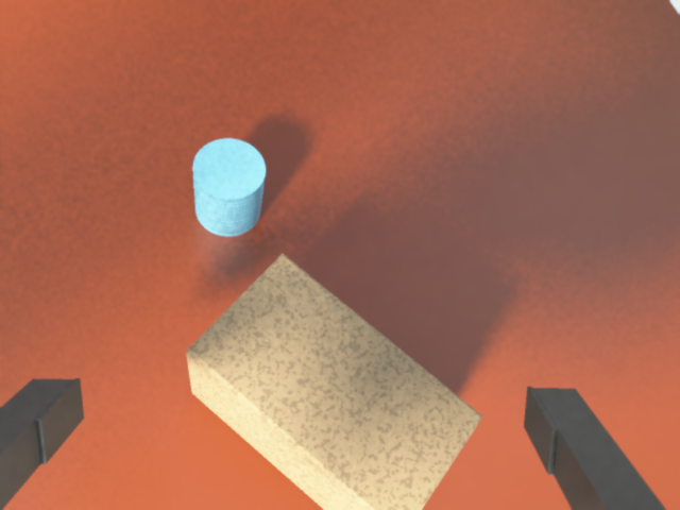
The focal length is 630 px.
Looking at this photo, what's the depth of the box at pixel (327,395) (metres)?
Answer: 0.147 metres
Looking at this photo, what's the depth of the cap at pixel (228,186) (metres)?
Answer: 0.188 metres
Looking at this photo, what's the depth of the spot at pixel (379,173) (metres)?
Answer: 0.230 metres
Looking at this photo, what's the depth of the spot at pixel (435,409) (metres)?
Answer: 0.150 metres
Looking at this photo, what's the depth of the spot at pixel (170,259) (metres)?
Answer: 0.201 metres
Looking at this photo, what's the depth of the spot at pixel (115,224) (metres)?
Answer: 0.203 metres
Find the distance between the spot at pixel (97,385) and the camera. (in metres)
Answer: 0.181 metres
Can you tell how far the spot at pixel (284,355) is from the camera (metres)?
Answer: 0.149 metres
